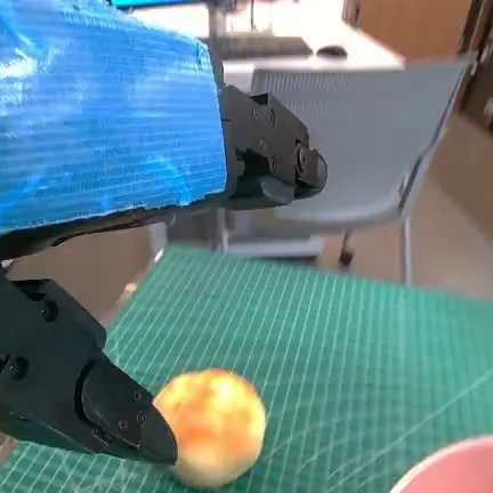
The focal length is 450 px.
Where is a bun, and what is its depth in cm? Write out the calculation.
Location: (213, 426)
Edges: (201, 371), (227, 484)
Size in pixels = sqrt((227 - 201)^2 + (484 - 371)^2) = 116 px
Physical size: about 7.4 cm
Depth = focal length * physical size / size in pixels = 450 * 7.4 / 116 = 28.7 cm
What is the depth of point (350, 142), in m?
0.895
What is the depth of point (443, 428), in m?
0.324
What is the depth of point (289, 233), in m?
1.049
